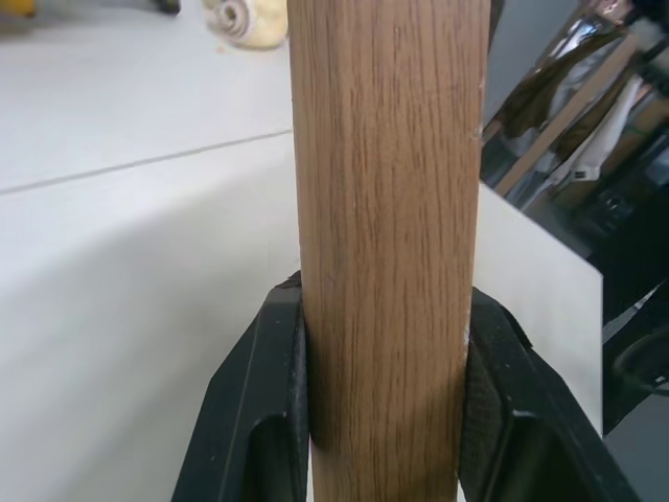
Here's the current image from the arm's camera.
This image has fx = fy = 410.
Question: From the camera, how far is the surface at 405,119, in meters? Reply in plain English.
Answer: The camera is 0.066 m from the surface at 405,119.

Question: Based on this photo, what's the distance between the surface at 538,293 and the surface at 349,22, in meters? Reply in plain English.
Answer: 0.440 m

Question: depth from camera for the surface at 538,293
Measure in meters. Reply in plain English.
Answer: Its depth is about 0.439 m.

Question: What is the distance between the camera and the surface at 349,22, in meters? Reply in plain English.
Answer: That's 0.063 m.

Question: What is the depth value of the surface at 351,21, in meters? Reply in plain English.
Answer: Looks like 0.063 m.

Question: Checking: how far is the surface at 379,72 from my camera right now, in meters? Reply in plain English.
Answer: Estimated at 0.065 m.

